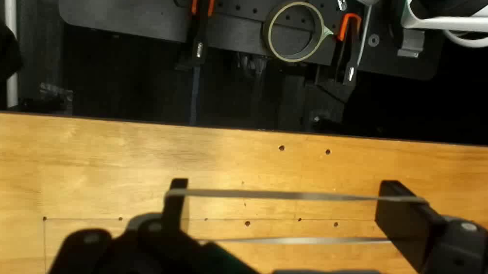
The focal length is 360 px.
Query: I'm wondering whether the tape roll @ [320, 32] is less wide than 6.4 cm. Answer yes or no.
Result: No
